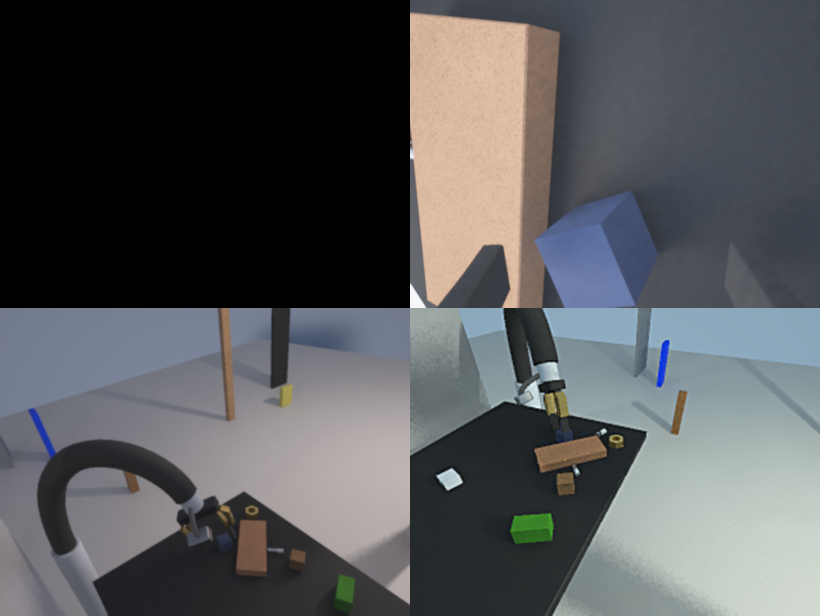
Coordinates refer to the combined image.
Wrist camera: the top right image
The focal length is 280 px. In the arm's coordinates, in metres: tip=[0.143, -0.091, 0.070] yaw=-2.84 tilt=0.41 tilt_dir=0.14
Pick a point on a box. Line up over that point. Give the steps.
Box: at (482, 146)
Spot straight below the gripper: (641, 228)
Error right in the image ~ -0.074 m
Error up in the image ~ 0.043 m
Image right, in the arm's axes = (cos(yaw), sin(yaw)) = (cos(-2.84), sin(-2.84)) = (-0.955, -0.297)
Image up, in the arm's axes = (-sin(yaw), cos(yaw)) = (0.297, -0.955)
Move = error right * image right + error up * image up = -0.074 * (-0.955, -0.297) + 0.043 * (0.297, -0.955) = (0.083, -0.019) m
Goal = tip + move = (0.143, -0.091) + (0.083, -0.019) = (0.226, -0.110) m
Distance to move = sqrt(0.083**2 + (-0.019)**2) = 0.085 m
Lined up before moving (within 0.02 m)? 0.085 >= 0.02, so no
